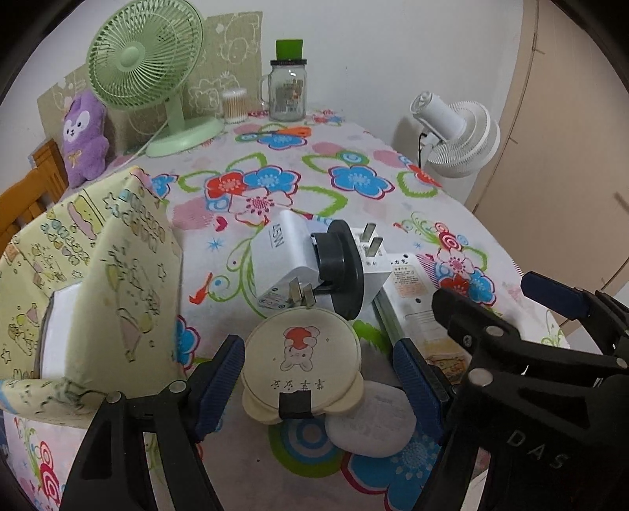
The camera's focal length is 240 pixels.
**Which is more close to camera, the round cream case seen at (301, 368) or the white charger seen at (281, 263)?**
the round cream case

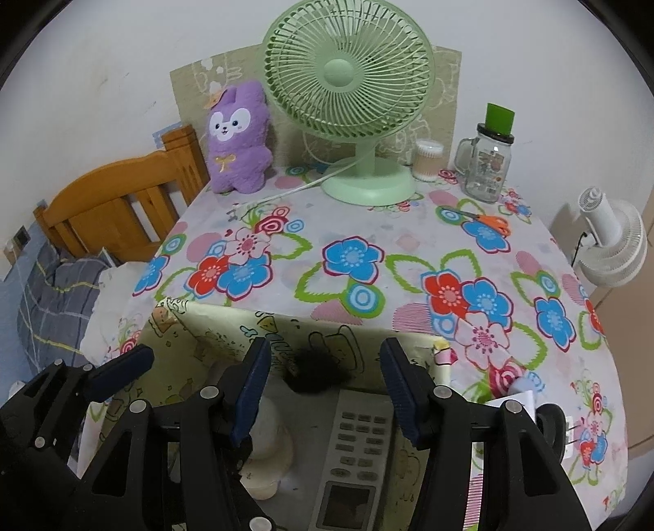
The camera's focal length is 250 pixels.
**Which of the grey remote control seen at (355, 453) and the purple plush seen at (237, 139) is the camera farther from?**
the purple plush

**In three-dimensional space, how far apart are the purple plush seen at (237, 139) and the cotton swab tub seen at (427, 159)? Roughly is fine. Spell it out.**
fourteen inches

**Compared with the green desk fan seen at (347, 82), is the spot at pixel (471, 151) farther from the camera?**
yes

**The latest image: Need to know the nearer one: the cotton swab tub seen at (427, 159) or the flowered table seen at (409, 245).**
the flowered table

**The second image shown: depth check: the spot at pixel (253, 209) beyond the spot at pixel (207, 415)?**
yes

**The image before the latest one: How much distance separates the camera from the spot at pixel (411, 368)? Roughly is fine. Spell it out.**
three inches

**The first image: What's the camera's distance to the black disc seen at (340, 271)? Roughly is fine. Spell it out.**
six inches

